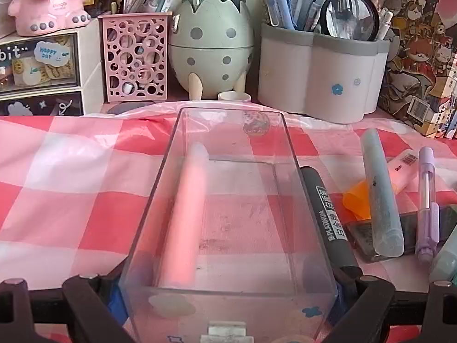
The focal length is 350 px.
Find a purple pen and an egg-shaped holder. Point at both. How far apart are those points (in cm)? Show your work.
Purple pen: pixel (426, 200), depth: about 19.7 cm
Egg-shaped holder: pixel (211, 43), depth: about 31.4 cm
Difference in the image plane: about 20.5 cm
Depth difference = 31.4 - 19.7 = 11.7 cm
Distance = sqrt(difference in the image plane^2 + depth difference^2) = sqrt(20.5^2 + 11.7^2) = 23.6 cm
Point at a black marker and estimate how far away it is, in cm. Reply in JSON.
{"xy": [325, 214], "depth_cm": 18.6}
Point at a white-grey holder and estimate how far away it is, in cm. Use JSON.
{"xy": [322, 81], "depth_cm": 31.1}
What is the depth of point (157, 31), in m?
0.322
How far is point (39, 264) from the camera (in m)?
0.154
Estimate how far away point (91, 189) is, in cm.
21.3
